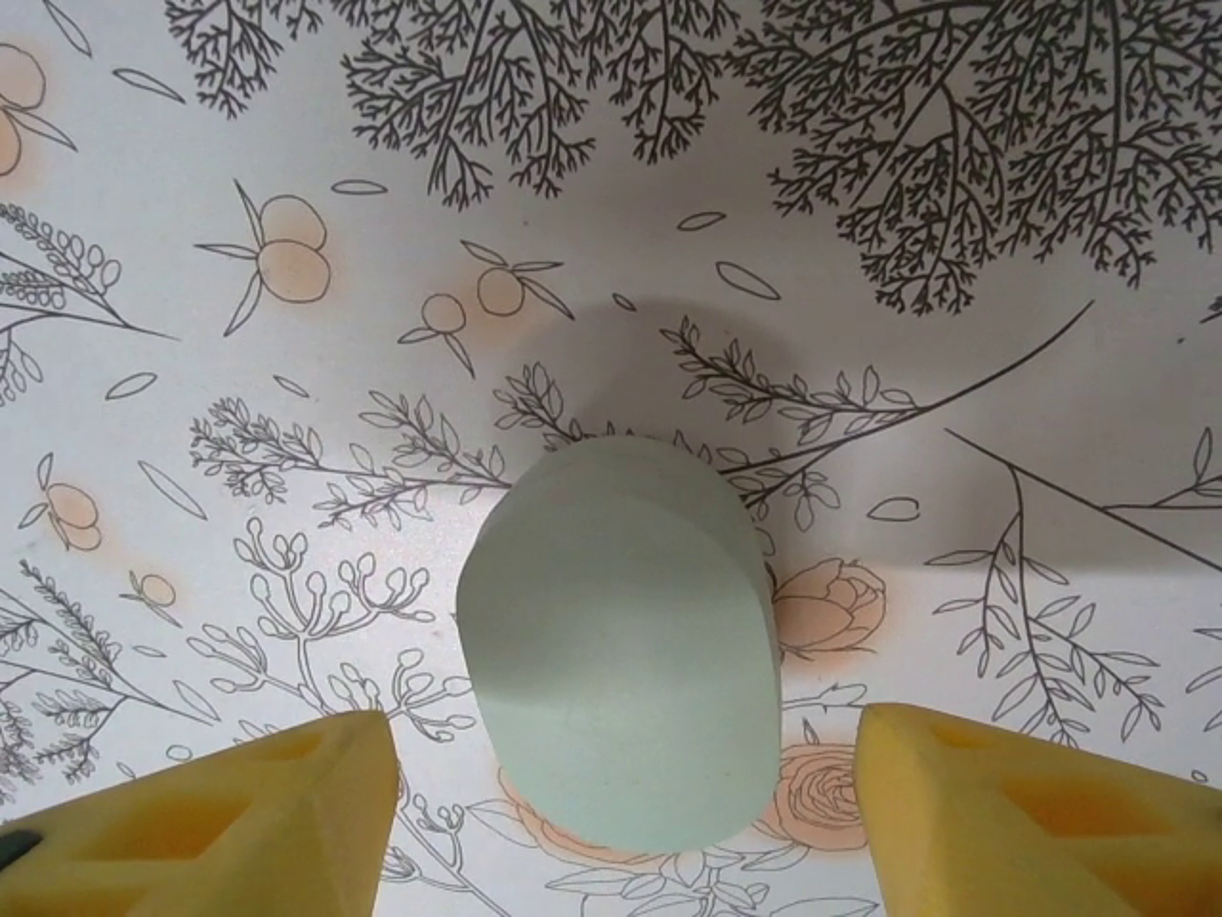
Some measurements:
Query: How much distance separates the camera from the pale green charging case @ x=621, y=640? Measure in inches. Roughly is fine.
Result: approximately 4 in
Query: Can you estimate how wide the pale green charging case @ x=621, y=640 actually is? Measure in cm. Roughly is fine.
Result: approximately 4 cm
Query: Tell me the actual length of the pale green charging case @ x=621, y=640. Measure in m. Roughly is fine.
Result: approximately 0.06 m
